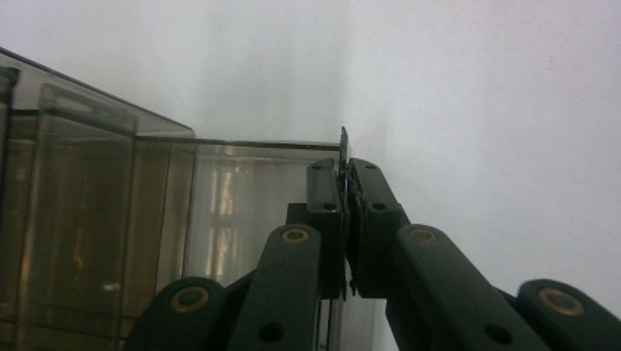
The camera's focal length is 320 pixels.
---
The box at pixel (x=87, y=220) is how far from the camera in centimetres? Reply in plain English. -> Seen from the camera, the box at pixel (x=87, y=220) lies at a depth of 9.1 centimeters.
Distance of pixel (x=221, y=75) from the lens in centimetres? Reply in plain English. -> Looking through the camera, pixel (x=221, y=75) is about 14.1 centimeters away.
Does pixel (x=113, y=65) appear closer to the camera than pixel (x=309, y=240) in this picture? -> No
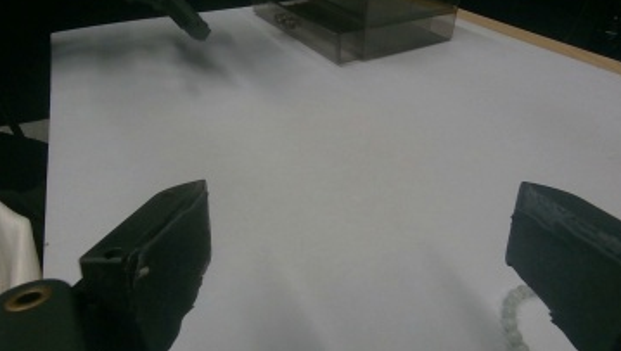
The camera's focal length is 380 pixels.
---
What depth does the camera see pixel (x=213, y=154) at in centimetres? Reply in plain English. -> The distance from the camera to pixel (x=213, y=154) comes out to 27.3 centimeters.
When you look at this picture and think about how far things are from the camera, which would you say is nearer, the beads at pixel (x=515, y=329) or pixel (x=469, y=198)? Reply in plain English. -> Of the beads at pixel (x=515, y=329) and pixel (x=469, y=198), the camera is closer to the beads at pixel (x=515, y=329).
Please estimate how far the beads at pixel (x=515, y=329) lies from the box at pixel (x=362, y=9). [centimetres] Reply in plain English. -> Measured point to point, the beads at pixel (x=515, y=329) and the box at pixel (x=362, y=9) are 31.8 centimeters apart.
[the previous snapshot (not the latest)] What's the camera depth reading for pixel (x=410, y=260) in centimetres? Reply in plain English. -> The camera is separated from pixel (x=410, y=260) by 6.3 centimeters.
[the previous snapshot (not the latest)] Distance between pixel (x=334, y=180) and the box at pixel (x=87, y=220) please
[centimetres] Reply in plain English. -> The distance separating pixel (x=334, y=180) and the box at pixel (x=87, y=220) is roughly 7.3 centimeters.
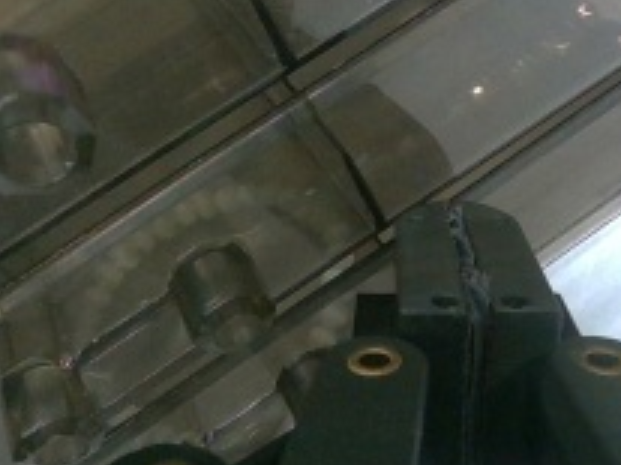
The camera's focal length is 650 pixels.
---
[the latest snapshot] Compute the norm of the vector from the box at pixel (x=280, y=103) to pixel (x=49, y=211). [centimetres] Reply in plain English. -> Taking depth into account, the box at pixel (x=280, y=103) and pixel (x=49, y=211) are 2.7 centimeters apart.
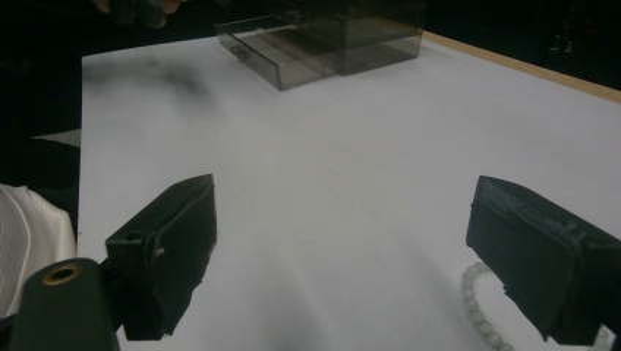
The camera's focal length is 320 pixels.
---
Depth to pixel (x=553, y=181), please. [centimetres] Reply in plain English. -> Looking through the camera, pixel (x=553, y=181) is about 24.0 centimeters away.
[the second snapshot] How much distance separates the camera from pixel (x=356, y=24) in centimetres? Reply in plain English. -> The distance from the camera to pixel (x=356, y=24) comes out to 38.9 centimeters.
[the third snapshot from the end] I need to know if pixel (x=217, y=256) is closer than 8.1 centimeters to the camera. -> No
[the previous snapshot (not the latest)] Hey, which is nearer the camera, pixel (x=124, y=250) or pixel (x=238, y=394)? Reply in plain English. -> Comparing pixel (x=124, y=250) with pixel (x=238, y=394), the nearer to the camera is pixel (x=124, y=250).
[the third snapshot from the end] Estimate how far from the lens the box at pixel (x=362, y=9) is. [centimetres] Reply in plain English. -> The distance from the camera to the box at pixel (x=362, y=9) is 37.4 centimeters.
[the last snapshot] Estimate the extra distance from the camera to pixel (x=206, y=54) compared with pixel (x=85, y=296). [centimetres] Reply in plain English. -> The camera's distance to pixel (x=206, y=54) is greater than its distance to pixel (x=85, y=296) by 42.2 centimeters.
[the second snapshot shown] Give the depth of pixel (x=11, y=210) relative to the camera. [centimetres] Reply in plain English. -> Pixel (x=11, y=210) sits 24.7 centimeters from the camera.
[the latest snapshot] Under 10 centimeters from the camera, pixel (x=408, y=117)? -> No
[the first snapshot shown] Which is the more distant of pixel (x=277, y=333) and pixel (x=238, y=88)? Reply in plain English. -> From the camera's viewpoint, the farther of pixel (x=277, y=333) and pixel (x=238, y=88) is pixel (x=238, y=88).
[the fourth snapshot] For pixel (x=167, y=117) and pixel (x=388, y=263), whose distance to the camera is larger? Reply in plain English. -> When pixel (x=167, y=117) and pixel (x=388, y=263) are compared by camera distance, the farther is pixel (x=167, y=117).
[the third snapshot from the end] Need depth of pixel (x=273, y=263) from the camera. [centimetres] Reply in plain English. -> The estimated depth of pixel (x=273, y=263) from the camera is 19.4 centimeters.
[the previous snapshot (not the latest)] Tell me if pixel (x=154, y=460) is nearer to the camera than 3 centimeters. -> No
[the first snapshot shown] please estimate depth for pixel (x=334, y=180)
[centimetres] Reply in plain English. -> In camera coordinates, pixel (x=334, y=180) has a depth of 9.0 centimeters.
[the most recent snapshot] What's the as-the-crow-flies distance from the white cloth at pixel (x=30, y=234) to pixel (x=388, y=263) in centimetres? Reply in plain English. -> Measured point to point, the white cloth at pixel (x=30, y=234) and pixel (x=388, y=263) are 23.8 centimeters apart.
